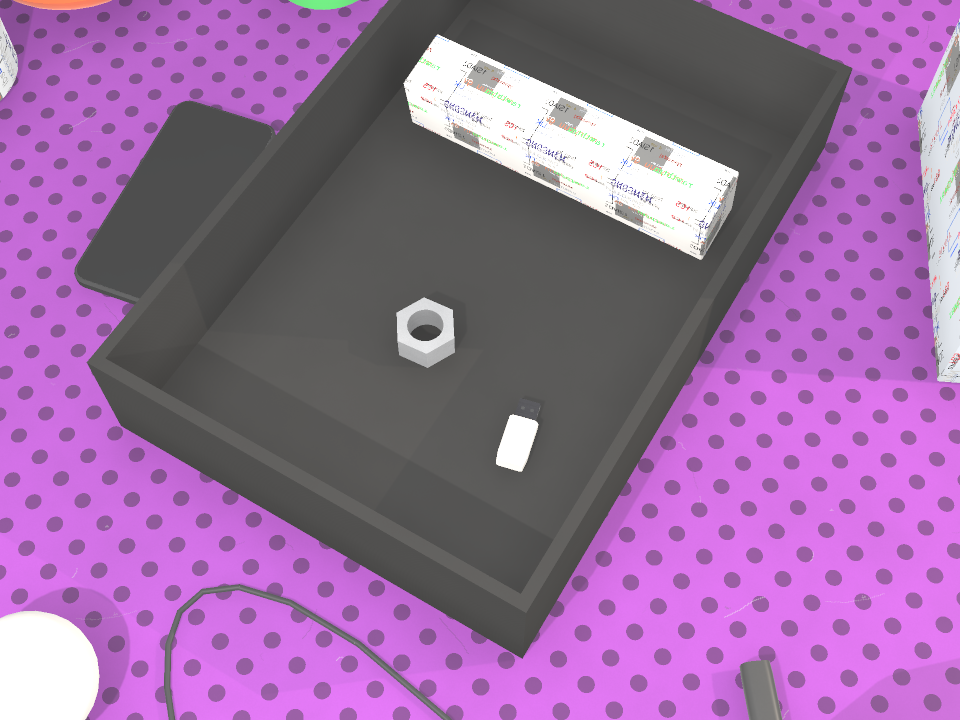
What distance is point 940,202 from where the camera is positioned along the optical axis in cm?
79.7

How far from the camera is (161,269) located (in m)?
0.803

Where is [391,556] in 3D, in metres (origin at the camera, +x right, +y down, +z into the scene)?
(-0.044, 0.098, 0.679)

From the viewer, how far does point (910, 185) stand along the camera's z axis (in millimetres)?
840

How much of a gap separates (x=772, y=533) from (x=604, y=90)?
1.022 feet

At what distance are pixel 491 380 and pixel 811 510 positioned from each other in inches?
7.49

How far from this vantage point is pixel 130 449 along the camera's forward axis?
0.757 metres

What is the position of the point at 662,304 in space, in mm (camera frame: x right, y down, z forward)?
(107, -33, 797)

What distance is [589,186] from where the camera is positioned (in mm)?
806

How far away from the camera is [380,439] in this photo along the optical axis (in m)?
0.756

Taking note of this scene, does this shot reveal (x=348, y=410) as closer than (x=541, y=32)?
Yes

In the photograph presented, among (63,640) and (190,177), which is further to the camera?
(190,177)

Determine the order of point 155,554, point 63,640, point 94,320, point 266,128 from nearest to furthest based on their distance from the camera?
point 63,640 < point 155,554 < point 94,320 < point 266,128

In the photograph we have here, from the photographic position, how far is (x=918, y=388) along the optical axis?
77.3cm

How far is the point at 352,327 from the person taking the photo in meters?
0.790

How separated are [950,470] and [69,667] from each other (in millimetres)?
473

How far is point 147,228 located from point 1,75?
0.149 metres
